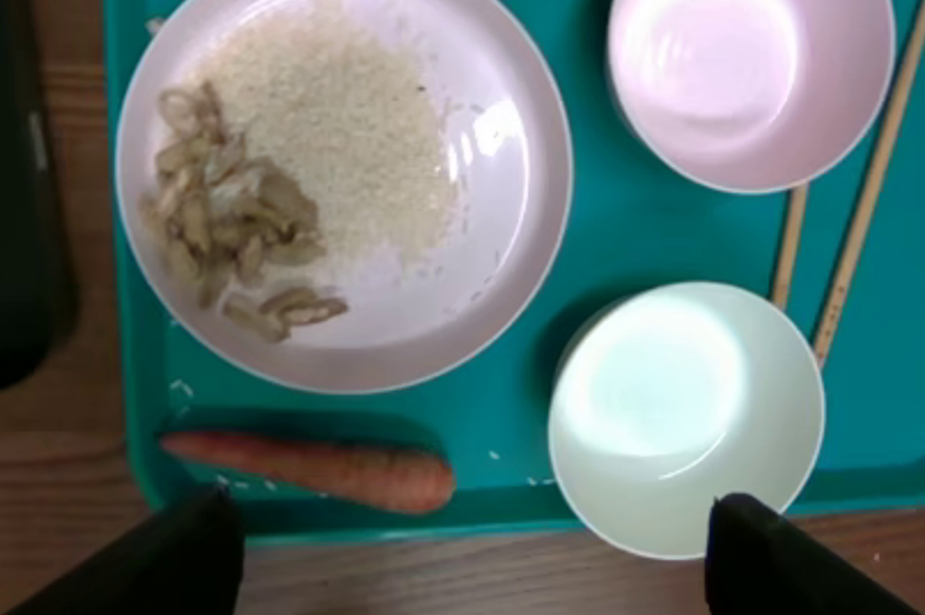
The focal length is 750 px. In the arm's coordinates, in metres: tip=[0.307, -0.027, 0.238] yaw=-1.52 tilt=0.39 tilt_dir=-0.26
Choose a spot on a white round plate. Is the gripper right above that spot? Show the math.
White round plate: pixel (432, 310)
Where the gripper would land: (408, 287)
Gap right in the picture: about 0.010 m
Gap up in the picture: about -0.011 m
Picture right, in the arm's axes = (cos(yaw), sin(yaw)) = (cos(-1.52), sin(-1.52)) = (0.051, -0.999)
Picture up, in the arm's axes = (-sin(yaw), cos(yaw)) = (0.999, 0.051)
Move = gap right * picture right + gap up * picture up = 0.010 * (0.051, -0.999) + (-0.011) * (0.999, 0.051) = (-0.010, -0.011) m
Target = tip + move = (0.307, -0.027) + (-0.010, -0.011) = (0.297, -0.038) m
Length of the move = sqrt((-0.010)^2 + (-0.011)^2) = 0.015 m
Lined up (within 0.02 m)? 0.015 < 0.02, so yes
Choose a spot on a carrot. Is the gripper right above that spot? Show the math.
Carrot: pixel (386, 478)
Where the gripper would land: (408, 287)
Gap right in the picture: about -0.010 m
Gap up in the picture: about -0.081 m
Picture right, in the arm's axes = (cos(yaw), sin(yaw)) = (cos(-1.52), sin(-1.52)) = (0.051, -0.999)
Picture up, in the arm's axes = (-sin(yaw), cos(yaw)) = (0.999, 0.051)
Move = gap right * picture right + gap up * picture up = -0.010 * (0.051, -0.999) + (-0.081) * (0.999, 0.051) = (-0.081, 0.006) m
Target = tip + move = (0.307, -0.027) + (-0.081, 0.006) = (0.226, -0.021) m
Length of the move = sqrt((-0.081)^2 + 0.006^2) = 0.081 m
Lined up (within 0.02 m)? 0.081 >= 0.02, so no
